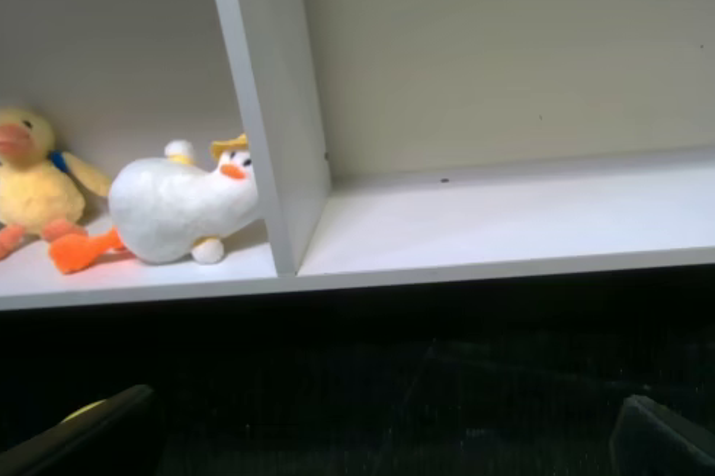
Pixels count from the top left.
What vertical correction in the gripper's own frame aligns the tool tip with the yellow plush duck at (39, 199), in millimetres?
down 75 mm
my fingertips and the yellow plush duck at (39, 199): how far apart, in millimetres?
425 mm
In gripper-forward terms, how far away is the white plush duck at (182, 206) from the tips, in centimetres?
22.4 cm
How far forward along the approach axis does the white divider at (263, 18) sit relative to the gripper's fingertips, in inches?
9.8 in
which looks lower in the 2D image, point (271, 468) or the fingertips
point (271, 468)
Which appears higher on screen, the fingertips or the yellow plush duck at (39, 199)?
the yellow plush duck at (39, 199)
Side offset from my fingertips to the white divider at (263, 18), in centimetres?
left 8.1 cm
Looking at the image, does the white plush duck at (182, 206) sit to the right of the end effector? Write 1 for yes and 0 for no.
0
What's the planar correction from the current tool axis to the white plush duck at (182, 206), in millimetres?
left 145 mm / down 52 mm
